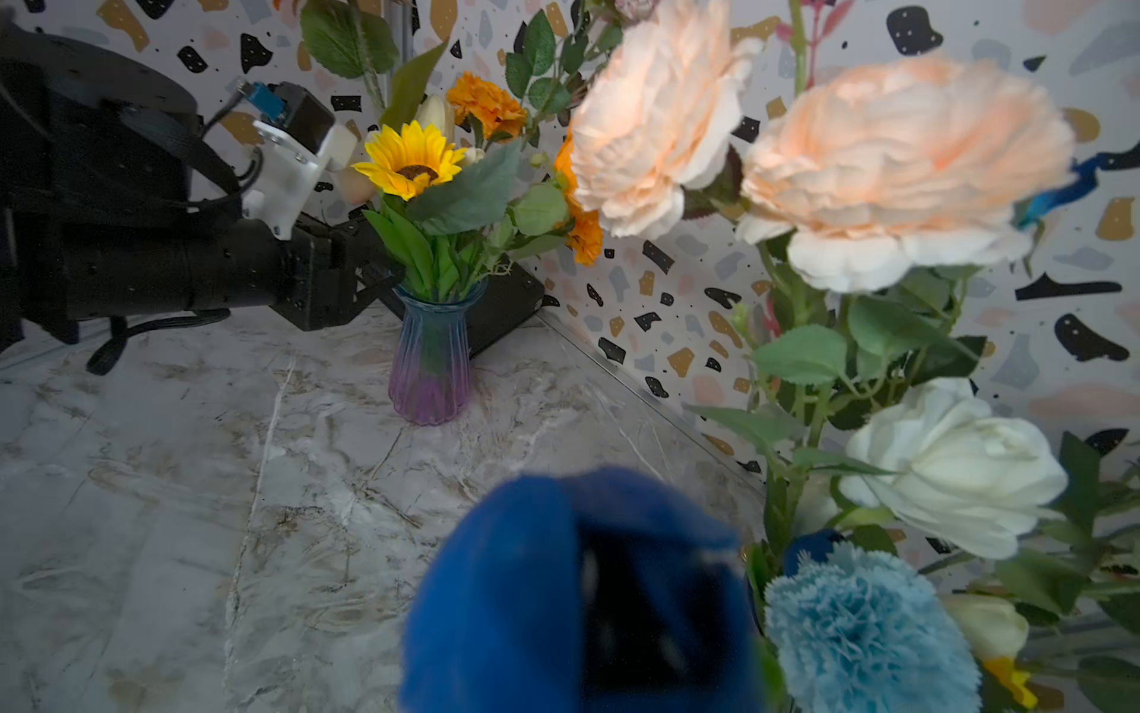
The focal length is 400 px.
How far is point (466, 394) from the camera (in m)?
0.567
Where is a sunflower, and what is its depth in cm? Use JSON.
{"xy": [417, 159], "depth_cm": 32.7}
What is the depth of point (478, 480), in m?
0.516
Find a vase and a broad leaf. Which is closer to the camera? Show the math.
Vase: pixel (429, 384), depth ≈ 48.3 cm
Broad leaf: pixel (805, 357), depth ≈ 16.8 cm
Compare the depths: 16.8 < 48.3
Answer: broad leaf
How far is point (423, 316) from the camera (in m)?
0.426
